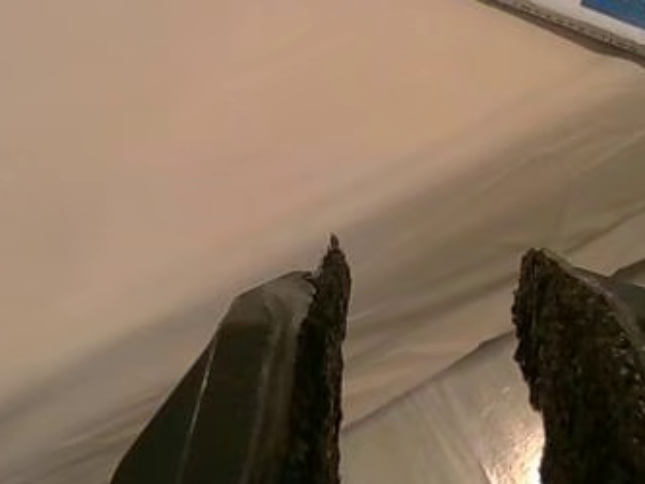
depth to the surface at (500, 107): 32.0 centimeters.
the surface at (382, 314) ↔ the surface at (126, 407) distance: 12.7 centimeters.
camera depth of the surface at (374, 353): 42.7 centimeters.
